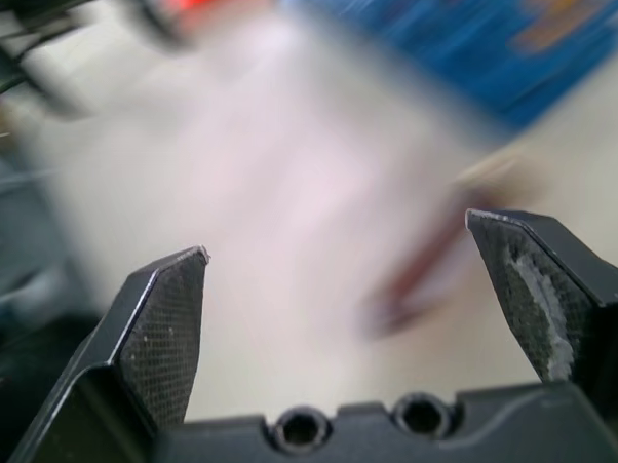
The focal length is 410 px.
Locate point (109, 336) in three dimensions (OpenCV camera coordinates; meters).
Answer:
(-0.031, 0.016, 0.063)

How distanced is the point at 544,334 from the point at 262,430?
0.053 meters

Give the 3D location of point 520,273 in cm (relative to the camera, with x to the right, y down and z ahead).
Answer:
(4.2, 0.8, 8.0)

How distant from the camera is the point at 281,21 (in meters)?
0.322

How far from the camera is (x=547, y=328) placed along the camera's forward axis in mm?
72

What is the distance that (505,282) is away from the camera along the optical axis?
8.8cm

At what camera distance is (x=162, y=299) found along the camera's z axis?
7.6cm

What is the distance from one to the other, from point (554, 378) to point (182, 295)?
0.072 metres

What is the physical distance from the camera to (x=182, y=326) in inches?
3.30

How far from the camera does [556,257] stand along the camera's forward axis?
69mm

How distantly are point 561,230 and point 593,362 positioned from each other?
0.024 meters

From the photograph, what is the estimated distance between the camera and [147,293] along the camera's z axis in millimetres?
71

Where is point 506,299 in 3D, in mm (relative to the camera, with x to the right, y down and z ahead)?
(43, 15, 89)

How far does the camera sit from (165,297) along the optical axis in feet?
0.255

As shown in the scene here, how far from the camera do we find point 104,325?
2.55 inches

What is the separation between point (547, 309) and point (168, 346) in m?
0.069
